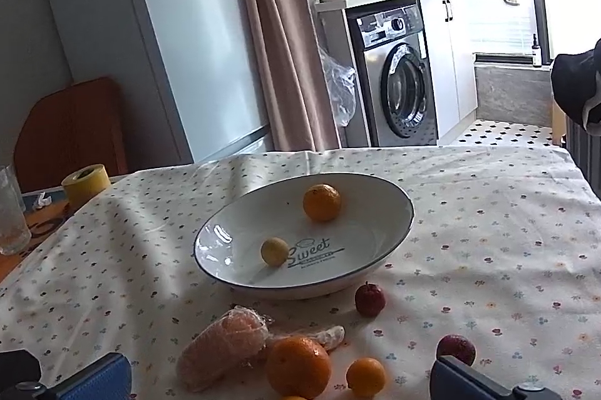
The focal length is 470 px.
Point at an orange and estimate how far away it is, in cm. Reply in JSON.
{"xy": [297, 368], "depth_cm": 28.4}
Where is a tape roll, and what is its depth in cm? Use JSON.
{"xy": [82, 184], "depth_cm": 70.5}
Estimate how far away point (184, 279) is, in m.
0.46
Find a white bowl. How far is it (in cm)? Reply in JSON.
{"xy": [332, 255], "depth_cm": 42.8}
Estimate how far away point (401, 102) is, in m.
1.96
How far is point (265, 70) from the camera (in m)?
1.34
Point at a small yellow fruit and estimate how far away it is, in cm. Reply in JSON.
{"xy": [273, 249], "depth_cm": 42.5}
